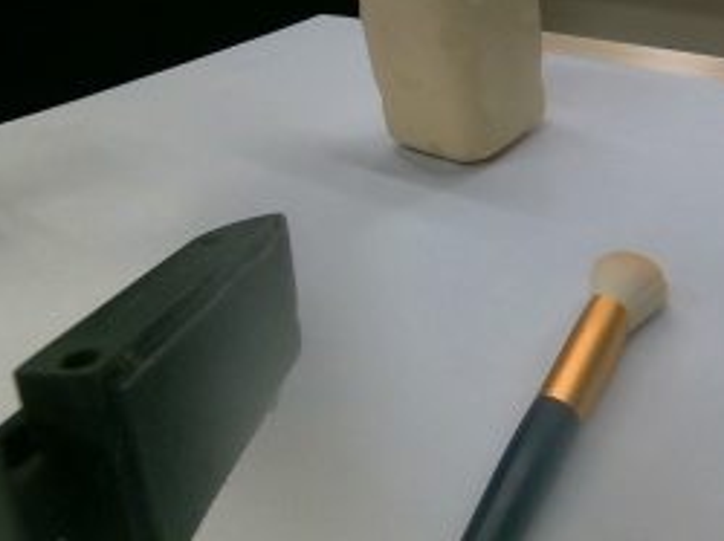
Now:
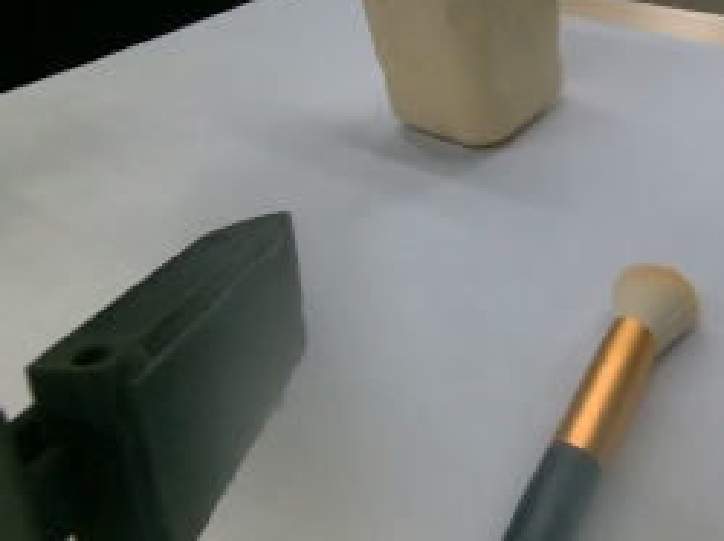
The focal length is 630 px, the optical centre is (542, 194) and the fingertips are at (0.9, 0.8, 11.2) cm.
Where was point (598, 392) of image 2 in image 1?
[576, 356]
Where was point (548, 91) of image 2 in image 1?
[533, 114]
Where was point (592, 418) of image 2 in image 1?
[571, 378]
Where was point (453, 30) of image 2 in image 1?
[446, 53]
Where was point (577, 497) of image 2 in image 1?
[557, 448]
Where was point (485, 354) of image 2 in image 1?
[473, 336]
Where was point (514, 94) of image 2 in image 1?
[500, 115]
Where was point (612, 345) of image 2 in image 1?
[589, 318]
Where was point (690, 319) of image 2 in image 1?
[660, 300]
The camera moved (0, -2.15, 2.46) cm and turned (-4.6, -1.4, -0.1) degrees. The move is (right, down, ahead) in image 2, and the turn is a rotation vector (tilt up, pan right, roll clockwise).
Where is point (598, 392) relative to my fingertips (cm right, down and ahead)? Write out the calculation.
Match in image 1: (576, 356)
Lens distortion: small
With the camera's turn undone = (576, 356) rotated by (4.6, 1.4, 0.1) degrees = (591, 303)
Disparity in y = 303 - 392 = -89 px
Pixels from centre = 303 - 194 = 109 px
Depth = (focal length × move down - pixels from centre × move ahead) / disparity = (630 × (-2.15) - 109 × 2.46) / (-89) = (-1354.5 - 268.14) / (-89) = -1622.64 / (-89) = 18.2 cm
Right of the camera = (x - centre x) × depth / focal length = (598 - 542) × 18.2 / 630 = 1.6 cm
Down from the camera = (y - centre y) × depth / focal length = (392 - 194) × 18.2 / 630 = 5.7 cm
Offset = (right, down, depth) - fingertips = (1.6, 5.7, 18.2) - (0.9, 0.8, 11.2) = (0.7, 4.9, 7.0) cm
Between the fingers? no
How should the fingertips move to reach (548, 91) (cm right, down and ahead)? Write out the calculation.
Match in image 1: (533, 114)
Lens distortion: small
With the camera's turn undone = (533, 114) rotated by (4.6, 1.4, 0.1) degrees = (549, 62)
Disparity in y = 62 - 91 = -29 px
Pixels from centre = 62 - 194 = -132 px
Depth = (focal length × move down - pixels from centre × move ahead) / disparity = (630 × (-2.15) - (-132) × 2.46) / (-29) = (-1354.5 - (-324.72)) / (-29) = -1029.78 / (-29) = 35.5 cm
Right of the camera = (x - centre x) × depth / focal length = (548 - 542) × 35.5 / 630 = 0.3 cm
Down from the camera = (y - centre y) × depth / focal length = (91 - 194) × 35.5 / 630 = -5.8 cm
Offset = (right, down, depth) - fingertips = (0.3, -5.8, 35.5) - (0.9, 0.8, 11.2) = (-0.6, -6.6, 24.3) cm
Between the fingers? no
